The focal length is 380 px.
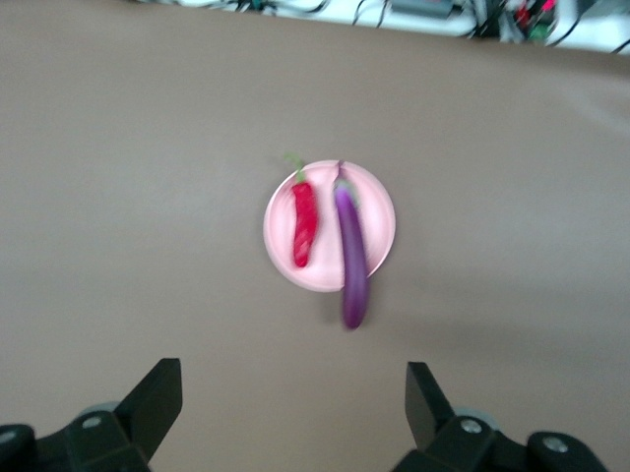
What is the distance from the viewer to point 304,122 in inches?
24.21

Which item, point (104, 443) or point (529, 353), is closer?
point (104, 443)

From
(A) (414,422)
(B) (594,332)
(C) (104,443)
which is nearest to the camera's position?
(C) (104,443)

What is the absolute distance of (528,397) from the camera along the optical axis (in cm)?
60.3

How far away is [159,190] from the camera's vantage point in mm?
623

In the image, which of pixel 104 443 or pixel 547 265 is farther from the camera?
pixel 547 265

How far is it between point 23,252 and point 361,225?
564mm

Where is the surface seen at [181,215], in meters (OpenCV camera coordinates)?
(-0.223, -0.040, 0.623)

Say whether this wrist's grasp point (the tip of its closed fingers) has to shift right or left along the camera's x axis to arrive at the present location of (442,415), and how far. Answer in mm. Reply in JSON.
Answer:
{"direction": "right", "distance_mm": 48}

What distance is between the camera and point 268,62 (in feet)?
2.020

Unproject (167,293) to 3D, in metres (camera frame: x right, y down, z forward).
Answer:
(-0.247, 0.088, 0.625)

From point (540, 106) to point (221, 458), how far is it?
2.517 feet

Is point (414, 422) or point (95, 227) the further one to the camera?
point (95, 227)

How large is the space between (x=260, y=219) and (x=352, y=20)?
35.4 centimetres

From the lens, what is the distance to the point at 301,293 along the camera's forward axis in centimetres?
61.8

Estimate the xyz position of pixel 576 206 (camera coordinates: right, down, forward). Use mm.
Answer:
(409, -53, 599)

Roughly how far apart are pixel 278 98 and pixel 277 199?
166mm

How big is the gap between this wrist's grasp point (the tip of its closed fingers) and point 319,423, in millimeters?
509

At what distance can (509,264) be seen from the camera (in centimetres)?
60.4

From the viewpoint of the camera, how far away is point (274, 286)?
2.032 feet

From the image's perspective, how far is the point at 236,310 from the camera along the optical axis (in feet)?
2.039

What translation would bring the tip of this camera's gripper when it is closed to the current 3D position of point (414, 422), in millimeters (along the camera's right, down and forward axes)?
(45, 3, -29)

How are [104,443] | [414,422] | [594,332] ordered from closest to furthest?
[104,443] → [414,422] → [594,332]

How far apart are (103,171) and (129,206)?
0.072 m

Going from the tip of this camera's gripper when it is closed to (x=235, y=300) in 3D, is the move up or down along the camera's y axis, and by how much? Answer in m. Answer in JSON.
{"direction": "down", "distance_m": 0.036}

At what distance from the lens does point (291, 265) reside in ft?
1.974

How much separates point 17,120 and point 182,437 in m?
0.594
